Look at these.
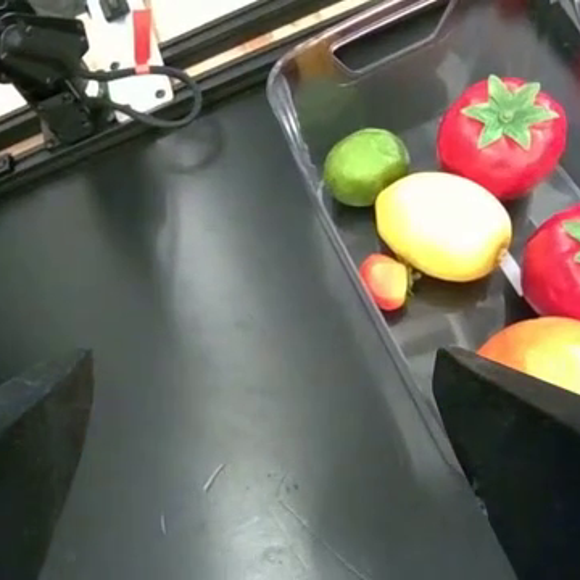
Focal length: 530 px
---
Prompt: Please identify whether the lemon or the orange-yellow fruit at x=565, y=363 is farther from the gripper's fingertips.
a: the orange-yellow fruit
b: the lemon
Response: b

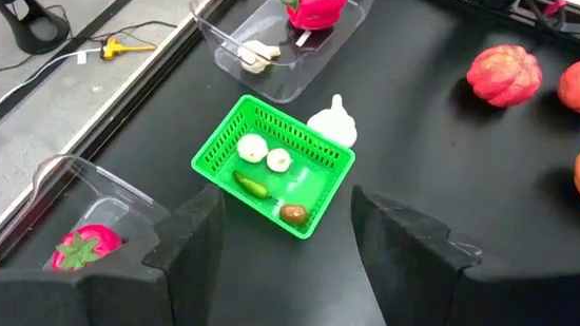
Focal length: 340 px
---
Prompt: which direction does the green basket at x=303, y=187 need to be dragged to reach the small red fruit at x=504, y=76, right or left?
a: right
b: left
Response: a

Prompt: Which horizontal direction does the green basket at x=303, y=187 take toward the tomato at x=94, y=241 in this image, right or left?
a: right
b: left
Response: b

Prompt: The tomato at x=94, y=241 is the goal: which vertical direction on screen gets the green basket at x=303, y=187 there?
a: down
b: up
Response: a

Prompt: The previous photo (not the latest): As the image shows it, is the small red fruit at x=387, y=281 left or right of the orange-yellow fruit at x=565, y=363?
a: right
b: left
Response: b

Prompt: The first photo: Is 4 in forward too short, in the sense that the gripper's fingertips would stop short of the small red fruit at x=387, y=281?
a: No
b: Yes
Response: b

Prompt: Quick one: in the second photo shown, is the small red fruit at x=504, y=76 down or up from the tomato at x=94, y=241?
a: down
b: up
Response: b

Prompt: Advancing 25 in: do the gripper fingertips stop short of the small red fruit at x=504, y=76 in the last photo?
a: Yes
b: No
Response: b

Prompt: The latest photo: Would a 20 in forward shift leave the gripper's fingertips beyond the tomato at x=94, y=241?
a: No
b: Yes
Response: b

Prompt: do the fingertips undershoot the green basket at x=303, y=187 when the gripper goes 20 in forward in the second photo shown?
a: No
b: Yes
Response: a

